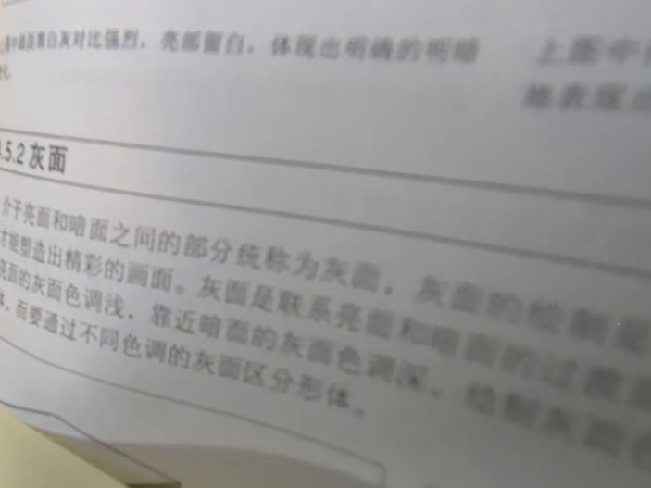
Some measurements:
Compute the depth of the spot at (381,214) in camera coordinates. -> 3.6in
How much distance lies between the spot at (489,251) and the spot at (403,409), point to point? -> 0.9in
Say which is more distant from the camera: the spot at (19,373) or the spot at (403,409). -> the spot at (19,373)
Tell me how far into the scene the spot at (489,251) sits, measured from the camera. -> 3.5in
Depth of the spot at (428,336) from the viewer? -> 3.6in
